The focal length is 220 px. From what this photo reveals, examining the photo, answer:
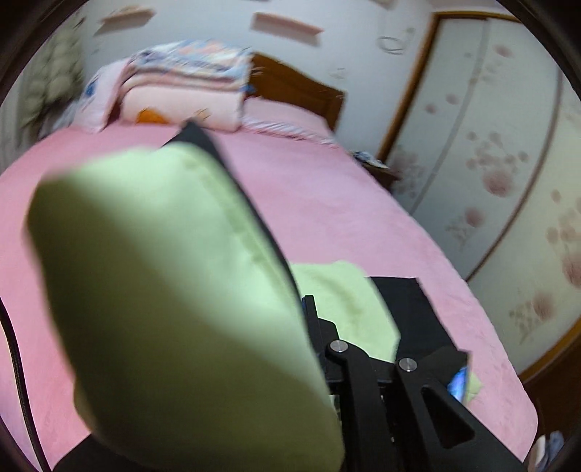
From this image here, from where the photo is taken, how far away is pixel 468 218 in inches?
41.58

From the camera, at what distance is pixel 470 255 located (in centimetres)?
102.9

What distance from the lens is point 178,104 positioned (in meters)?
0.775

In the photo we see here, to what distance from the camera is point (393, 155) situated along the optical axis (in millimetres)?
1790

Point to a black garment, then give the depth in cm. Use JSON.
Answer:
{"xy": [417, 301], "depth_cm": 36.6}

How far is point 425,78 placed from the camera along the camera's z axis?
1.268 m

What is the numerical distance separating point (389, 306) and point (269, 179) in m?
0.487

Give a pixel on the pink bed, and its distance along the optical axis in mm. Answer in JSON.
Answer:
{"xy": [326, 203], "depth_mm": 638}

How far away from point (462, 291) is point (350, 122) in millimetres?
1632

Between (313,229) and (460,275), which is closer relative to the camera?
(313,229)

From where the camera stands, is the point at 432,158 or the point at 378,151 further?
the point at 378,151

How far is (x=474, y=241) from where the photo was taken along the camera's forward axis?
1.004 meters

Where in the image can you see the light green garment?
(163, 272)

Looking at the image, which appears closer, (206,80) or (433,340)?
(433,340)

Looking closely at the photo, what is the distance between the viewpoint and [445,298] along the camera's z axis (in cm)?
44.8

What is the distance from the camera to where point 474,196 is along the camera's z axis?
1009mm

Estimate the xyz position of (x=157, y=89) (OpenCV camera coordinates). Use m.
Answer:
(-0.617, -0.732, 0.706)

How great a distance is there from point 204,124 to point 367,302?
3.305ft

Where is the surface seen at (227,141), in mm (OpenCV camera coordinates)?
(-267, -449, 849)

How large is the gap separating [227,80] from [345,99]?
111.8cm
